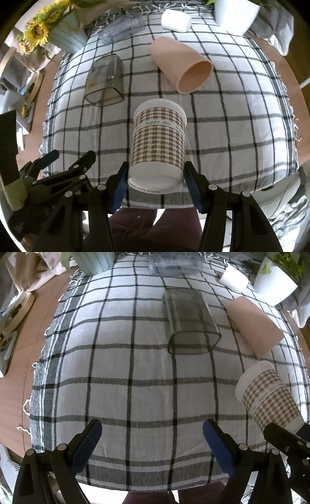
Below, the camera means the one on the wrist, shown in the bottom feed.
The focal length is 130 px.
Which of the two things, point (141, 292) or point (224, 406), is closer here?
point (224, 406)

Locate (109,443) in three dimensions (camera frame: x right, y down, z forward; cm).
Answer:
(-5.8, 8.4, 14.6)

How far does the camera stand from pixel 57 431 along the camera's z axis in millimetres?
144

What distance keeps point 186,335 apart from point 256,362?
0.474 feet

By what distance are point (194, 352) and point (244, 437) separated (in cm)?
15.6

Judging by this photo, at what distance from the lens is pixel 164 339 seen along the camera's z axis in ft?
0.62

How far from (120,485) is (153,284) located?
0.36 meters

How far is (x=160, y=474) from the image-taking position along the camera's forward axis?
137 millimetres

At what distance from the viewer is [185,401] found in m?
0.17

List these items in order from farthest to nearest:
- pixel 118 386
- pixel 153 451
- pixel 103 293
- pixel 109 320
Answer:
pixel 103 293
pixel 109 320
pixel 118 386
pixel 153 451

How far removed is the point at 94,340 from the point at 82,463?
175 millimetres

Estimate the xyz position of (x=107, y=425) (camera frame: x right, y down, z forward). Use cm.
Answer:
(-6.0, 6.0, 15.3)

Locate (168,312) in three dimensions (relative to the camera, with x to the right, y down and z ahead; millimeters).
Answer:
(17, -82, 149)

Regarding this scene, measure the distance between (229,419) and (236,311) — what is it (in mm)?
181

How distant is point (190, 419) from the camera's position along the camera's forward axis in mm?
159

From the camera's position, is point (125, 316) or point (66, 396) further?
point (125, 316)

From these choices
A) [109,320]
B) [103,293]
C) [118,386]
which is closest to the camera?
[118,386]

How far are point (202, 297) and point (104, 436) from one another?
0.24 meters

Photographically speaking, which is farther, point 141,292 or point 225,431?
point 141,292

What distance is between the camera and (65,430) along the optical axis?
146 mm

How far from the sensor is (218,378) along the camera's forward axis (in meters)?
0.18

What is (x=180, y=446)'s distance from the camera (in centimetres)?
14.9

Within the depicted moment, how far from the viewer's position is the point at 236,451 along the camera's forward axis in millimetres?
61
